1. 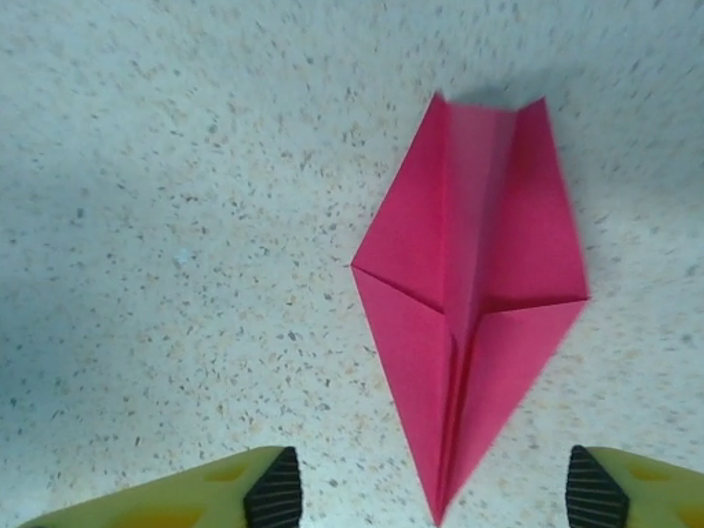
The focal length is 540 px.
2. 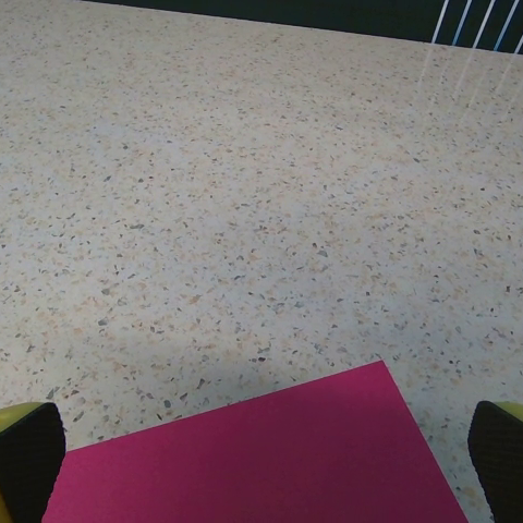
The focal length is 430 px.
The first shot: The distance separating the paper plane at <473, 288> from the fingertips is 15.6 centimetres.
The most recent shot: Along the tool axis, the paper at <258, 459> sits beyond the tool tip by 4.4 centimetres.
